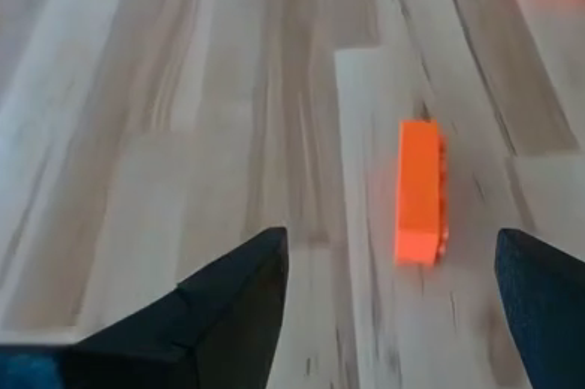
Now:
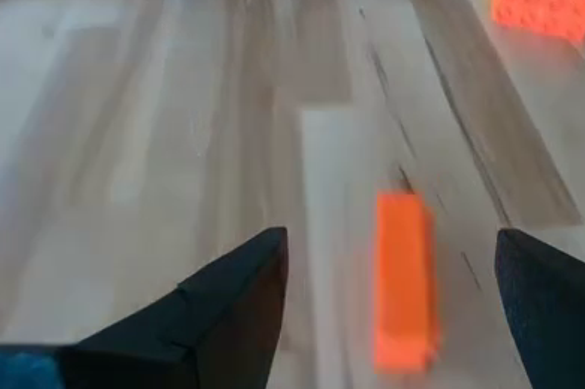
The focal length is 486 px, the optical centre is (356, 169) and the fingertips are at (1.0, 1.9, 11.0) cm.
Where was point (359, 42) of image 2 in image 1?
out of view
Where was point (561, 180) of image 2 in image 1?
[563, 114]
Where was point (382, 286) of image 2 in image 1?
[402, 195]
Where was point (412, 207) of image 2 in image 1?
[429, 132]
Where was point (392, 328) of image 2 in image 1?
[409, 230]
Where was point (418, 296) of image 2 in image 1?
[431, 203]
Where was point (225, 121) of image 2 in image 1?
[268, 61]
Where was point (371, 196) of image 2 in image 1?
[395, 124]
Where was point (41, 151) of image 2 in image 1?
[112, 88]
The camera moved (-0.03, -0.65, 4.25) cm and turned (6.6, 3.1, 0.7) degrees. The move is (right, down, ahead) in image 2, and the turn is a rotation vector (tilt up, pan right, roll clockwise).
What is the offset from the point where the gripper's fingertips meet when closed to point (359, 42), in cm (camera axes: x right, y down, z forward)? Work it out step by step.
Match in image 1: out of view, so can't triangulate
Estimated depth ~ 33.4 cm
Right of the camera = (x - centre x) * depth / focal length = (359 - 356) * 33.4 / 486 = 0.2 cm
Down from the camera = (y - centre y) * depth / focal length = (42 - 169) * 33.4 / 486 = -8.7 cm
Offset = (right, down, depth) - fingertips = (0.2, -8.7, 33.4) - (1.0, 1.9, 11.0) = (-0.8, -10.6, 22.4) cm
Between the fingers? no
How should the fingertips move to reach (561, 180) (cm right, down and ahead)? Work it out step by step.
Match in image 1: (563, 114)
Lens distortion: small
Without the rotation = (563, 114) rotated by (-6.6, -3.1, -0.7) degrees = (531, 168)
Disparity in x = 531 - 561 = -30 px
Pixels from centre = 531 - 356 = 175 px
Depth = (focal length * move right - pixels from centre * move ahead) / disparity = (486 * (-0.03) - 175 * 4.25) / (-30) = (-14.58 - 743.75) / (-30) = -758.33 / (-30) = 25.3 cm
Right of the camera = (x - centre x) * depth / focal length = (561 - 356) * 25.3 / 486 = 10.7 cm
Down from the camera = (y - centre y) * depth / focal length = (180 - 169) * 25.3 / 486 = 0.6 cm
Offset = (right, down, depth) - fingertips = (10.7, 0.6, 25.3) - (1.0, 1.9, 11.0) = (9.7, -1.3, 14.3) cm
Between the fingers? no
